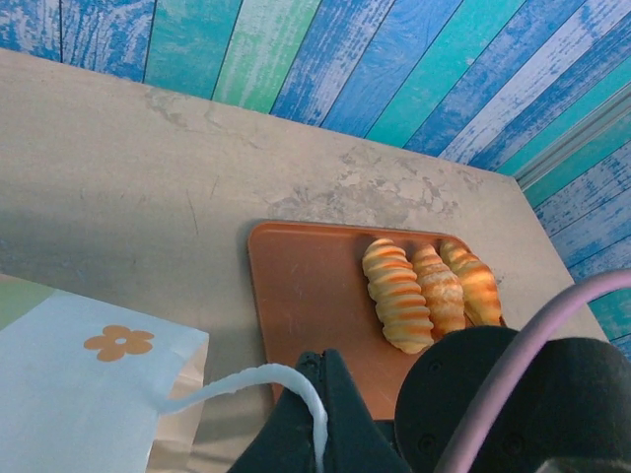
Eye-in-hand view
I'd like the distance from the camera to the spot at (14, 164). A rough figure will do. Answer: I'd say 37 cm.
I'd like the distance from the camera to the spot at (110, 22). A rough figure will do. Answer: I'd say 46 cm.
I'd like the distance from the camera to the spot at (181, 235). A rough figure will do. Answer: I'd say 41 cm.
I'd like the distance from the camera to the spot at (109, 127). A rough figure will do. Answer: I'd say 45 cm.
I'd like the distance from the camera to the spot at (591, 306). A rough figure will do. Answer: I'd say 78 cm.
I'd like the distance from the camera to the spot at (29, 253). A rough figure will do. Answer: I'd say 33 cm.
